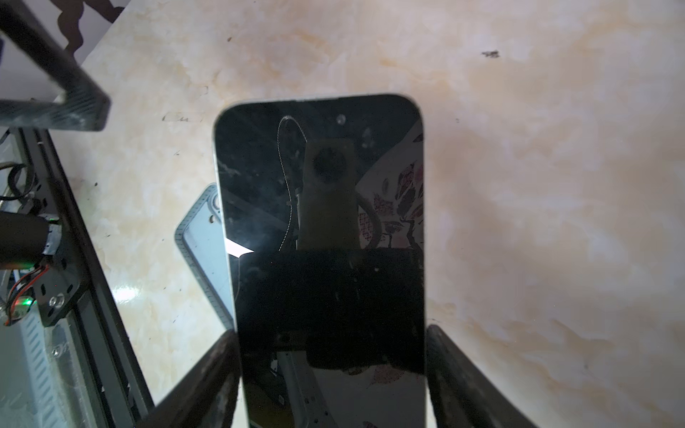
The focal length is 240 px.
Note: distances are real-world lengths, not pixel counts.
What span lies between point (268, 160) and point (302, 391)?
81 millimetres

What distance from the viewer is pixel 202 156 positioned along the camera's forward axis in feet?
0.889

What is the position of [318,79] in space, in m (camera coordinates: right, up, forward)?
(-0.013, 0.117, 0.243)

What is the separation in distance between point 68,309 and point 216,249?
0.693 feet

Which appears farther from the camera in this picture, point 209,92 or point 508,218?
point 209,92

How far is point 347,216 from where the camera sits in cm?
8.5

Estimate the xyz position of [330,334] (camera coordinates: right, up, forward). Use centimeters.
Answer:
(-0.1, -4.5, 8.8)

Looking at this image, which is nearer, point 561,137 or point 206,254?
point 561,137

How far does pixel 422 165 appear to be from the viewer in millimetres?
83

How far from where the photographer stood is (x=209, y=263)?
23.6 centimetres

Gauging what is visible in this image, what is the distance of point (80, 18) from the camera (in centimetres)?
42.4

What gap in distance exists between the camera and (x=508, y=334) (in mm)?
151

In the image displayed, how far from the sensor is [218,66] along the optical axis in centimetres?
29.6

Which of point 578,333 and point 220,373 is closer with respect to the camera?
point 220,373

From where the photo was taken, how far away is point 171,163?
285 millimetres

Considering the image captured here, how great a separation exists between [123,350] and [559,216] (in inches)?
15.42

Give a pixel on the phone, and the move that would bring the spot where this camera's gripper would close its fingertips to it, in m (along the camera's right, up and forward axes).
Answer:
(318, 222), offset (-0.004, 0.044, -0.009)

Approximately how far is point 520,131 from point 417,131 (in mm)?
145
